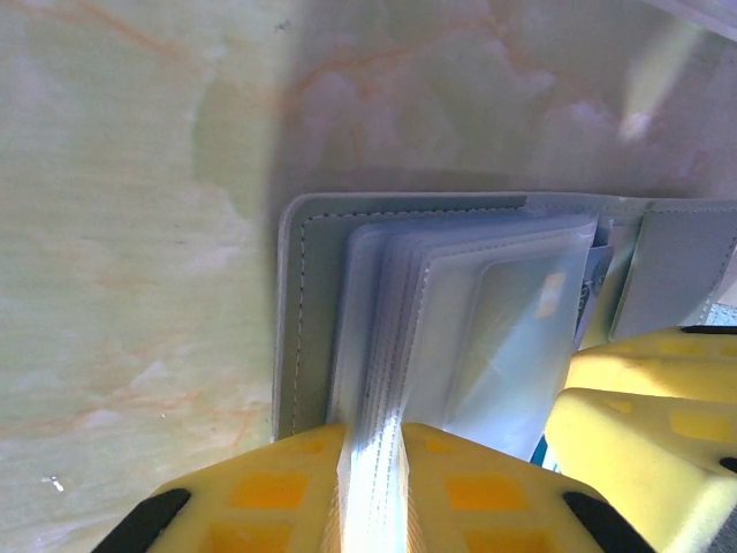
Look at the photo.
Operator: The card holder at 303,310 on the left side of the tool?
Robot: Yes.
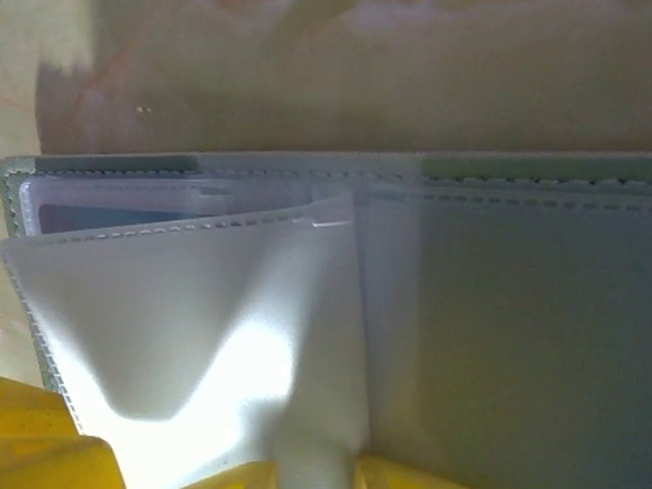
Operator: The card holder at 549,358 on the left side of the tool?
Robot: No.
